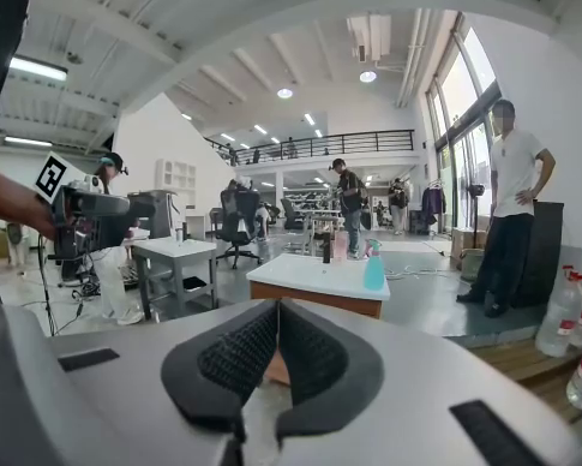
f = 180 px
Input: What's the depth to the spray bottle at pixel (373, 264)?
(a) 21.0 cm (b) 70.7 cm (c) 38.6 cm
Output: b
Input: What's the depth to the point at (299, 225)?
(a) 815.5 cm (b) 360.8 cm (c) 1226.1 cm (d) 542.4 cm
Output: b
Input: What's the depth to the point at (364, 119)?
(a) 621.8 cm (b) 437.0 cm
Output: a
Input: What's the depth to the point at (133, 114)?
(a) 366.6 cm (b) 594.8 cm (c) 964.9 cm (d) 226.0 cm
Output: d
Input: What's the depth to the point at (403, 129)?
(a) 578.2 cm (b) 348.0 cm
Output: a
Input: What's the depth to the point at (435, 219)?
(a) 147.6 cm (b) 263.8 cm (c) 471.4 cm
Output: c
